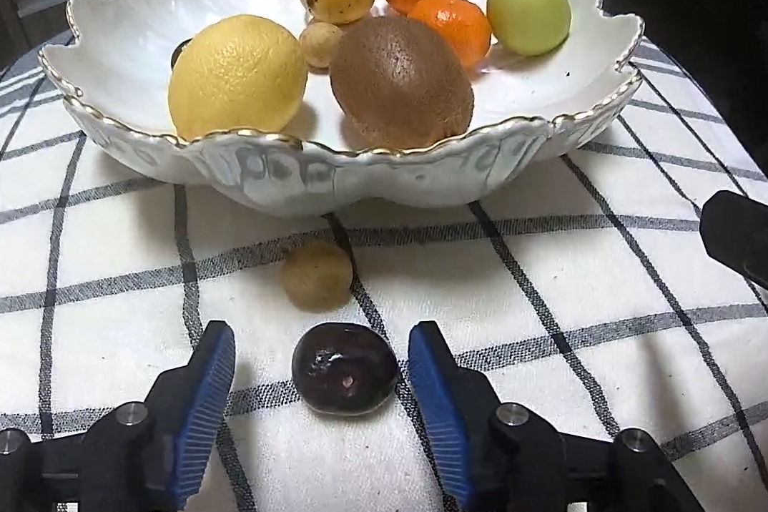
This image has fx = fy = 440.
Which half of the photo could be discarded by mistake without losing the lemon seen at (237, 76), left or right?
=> right
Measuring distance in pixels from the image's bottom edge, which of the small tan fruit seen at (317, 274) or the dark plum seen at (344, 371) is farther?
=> the small tan fruit
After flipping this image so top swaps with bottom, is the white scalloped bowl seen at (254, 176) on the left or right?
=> left
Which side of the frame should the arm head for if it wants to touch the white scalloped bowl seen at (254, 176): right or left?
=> left
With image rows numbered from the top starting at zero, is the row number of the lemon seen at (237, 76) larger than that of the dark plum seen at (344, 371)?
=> no
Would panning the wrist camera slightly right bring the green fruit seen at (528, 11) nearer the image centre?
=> yes
